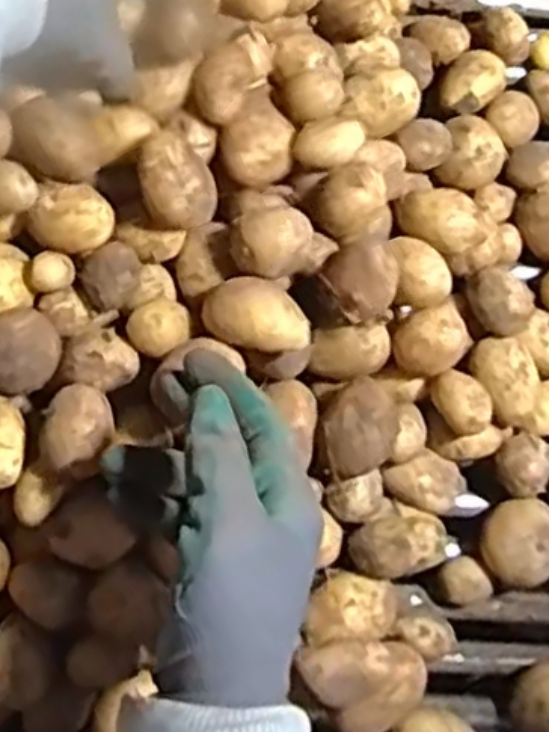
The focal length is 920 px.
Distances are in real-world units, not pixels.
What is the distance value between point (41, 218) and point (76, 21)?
4.75 inches

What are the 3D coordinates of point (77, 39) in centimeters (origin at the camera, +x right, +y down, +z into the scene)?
(-10.4, -17.3, 45.9)

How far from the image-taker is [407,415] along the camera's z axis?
58.8 cm

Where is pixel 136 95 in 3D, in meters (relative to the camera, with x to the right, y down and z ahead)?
(-0.084, -0.165, 0.535)

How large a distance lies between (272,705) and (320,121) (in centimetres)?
32.2

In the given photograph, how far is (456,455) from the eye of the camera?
61.1cm

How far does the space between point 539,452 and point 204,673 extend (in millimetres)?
297

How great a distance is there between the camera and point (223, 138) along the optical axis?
54.3 cm

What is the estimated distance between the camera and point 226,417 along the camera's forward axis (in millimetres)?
432

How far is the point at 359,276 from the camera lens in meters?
0.531

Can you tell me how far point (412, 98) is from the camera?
1.923 ft

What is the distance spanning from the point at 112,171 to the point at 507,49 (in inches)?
12.12

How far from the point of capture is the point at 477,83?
622 mm

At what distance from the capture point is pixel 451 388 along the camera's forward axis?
0.587m

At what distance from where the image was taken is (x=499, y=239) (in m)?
0.617

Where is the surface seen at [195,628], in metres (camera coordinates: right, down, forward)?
(-0.033, 0.101, 0.395)

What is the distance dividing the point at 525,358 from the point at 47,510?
30.3cm
